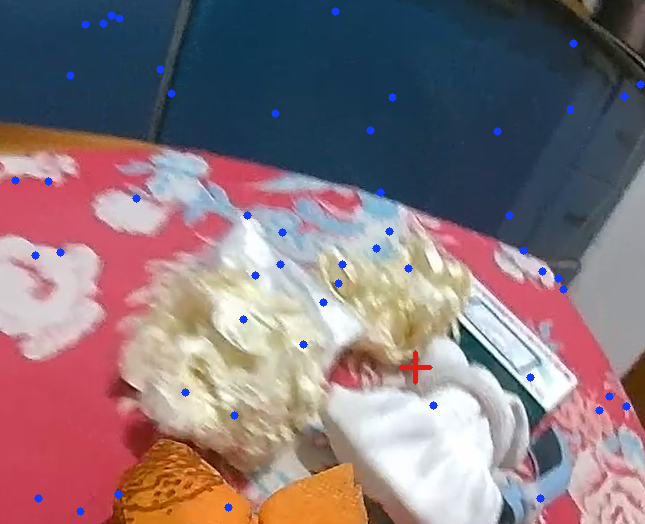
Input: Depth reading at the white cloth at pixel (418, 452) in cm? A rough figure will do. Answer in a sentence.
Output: The white cloth at pixel (418, 452) lies at roughly 17 centimetres from the camera.
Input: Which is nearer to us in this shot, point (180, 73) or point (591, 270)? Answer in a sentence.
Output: Out of point (180, 73) and point (591, 270), closest to the camera is point (180, 73).
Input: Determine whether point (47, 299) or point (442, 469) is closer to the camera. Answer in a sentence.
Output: Of point (442, 469) and point (47, 299), the one nearer the lens is point (442, 469).
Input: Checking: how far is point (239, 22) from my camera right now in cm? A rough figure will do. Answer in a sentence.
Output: The camera's distance to point (239, 22) comes out to 53 centimetres.
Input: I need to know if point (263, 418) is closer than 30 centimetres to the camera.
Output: yes
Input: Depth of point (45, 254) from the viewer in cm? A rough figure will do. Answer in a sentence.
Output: Relative to the camera, point (45, 254) sits at a depth of 22 centimetres.
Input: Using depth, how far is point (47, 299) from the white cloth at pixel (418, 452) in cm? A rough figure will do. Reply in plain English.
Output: Straight-line distance, point (47, 299) to the white cloth at pixel (418, 452): 15 centimetres.
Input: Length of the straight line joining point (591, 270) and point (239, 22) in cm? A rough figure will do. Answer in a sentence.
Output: The actual distance between point (591, 270) and point (239, 22) is close to 125 centimetres.
